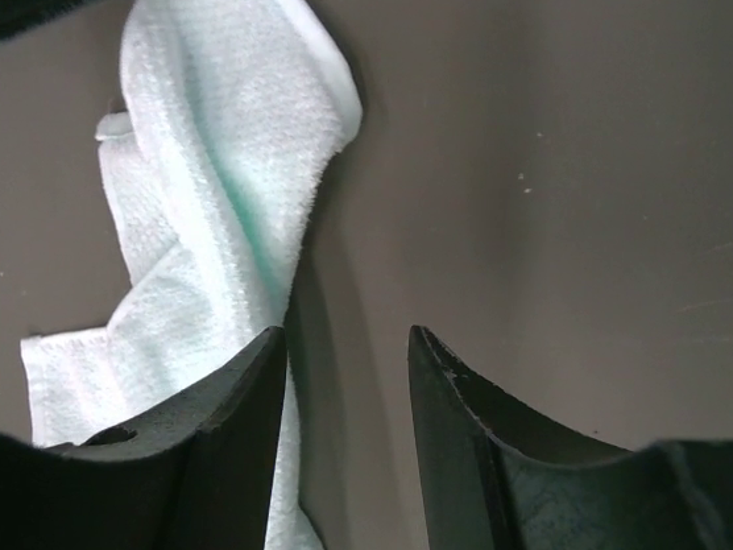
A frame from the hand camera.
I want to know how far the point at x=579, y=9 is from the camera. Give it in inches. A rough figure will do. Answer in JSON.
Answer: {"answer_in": 6}
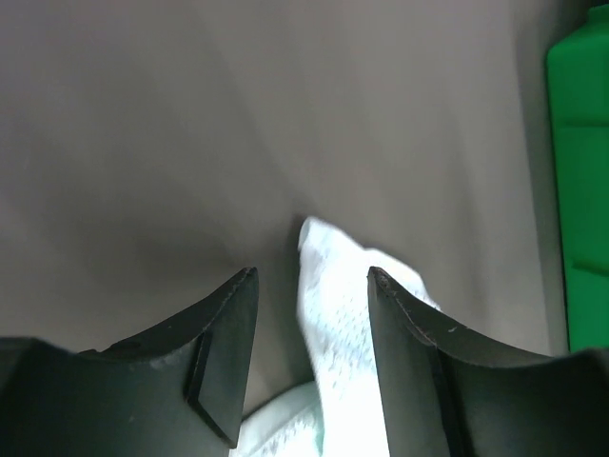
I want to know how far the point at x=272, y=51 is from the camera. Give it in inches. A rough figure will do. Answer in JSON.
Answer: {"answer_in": 5}
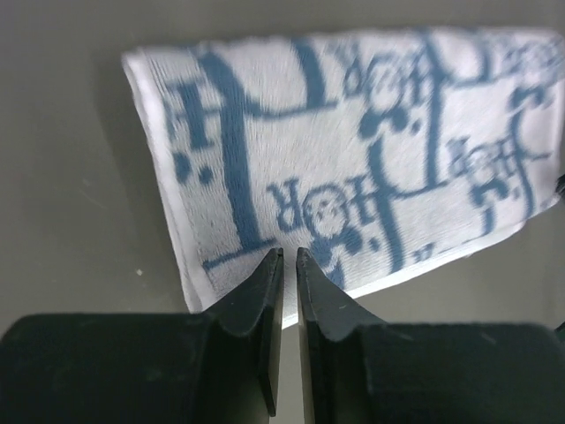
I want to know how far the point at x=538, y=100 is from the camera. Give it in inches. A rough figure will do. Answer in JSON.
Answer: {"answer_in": 9}
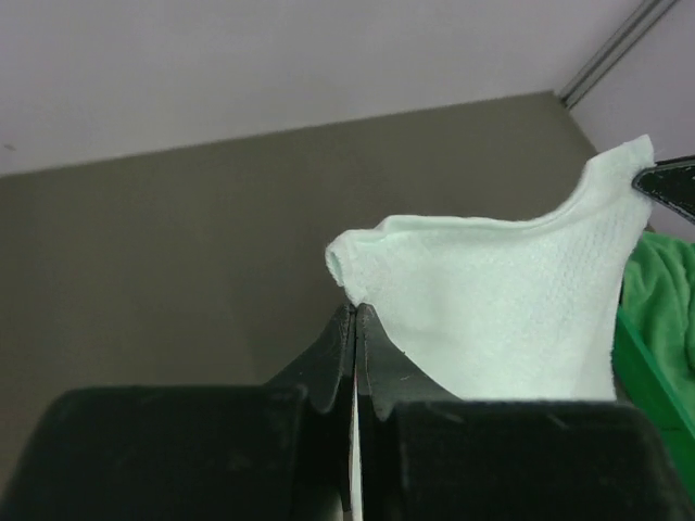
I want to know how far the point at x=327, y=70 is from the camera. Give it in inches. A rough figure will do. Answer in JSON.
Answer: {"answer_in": 20}
